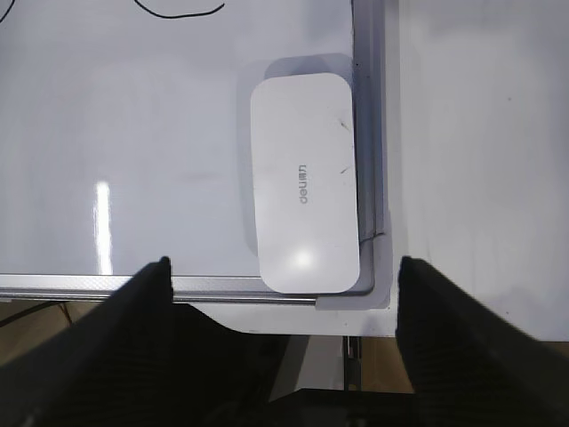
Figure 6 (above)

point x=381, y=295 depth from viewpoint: 280mm
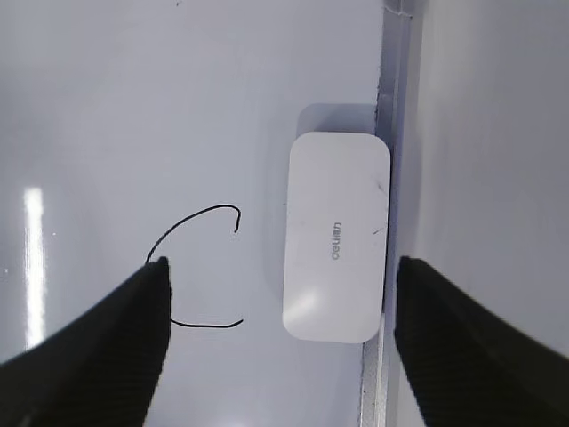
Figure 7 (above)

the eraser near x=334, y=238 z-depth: 256mm
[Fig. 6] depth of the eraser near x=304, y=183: 258mm
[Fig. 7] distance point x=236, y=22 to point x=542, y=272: 261mm
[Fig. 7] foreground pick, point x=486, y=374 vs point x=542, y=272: Point x=486, y=374
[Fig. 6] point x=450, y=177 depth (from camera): 285mm
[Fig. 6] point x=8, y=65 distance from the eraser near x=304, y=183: 240mm
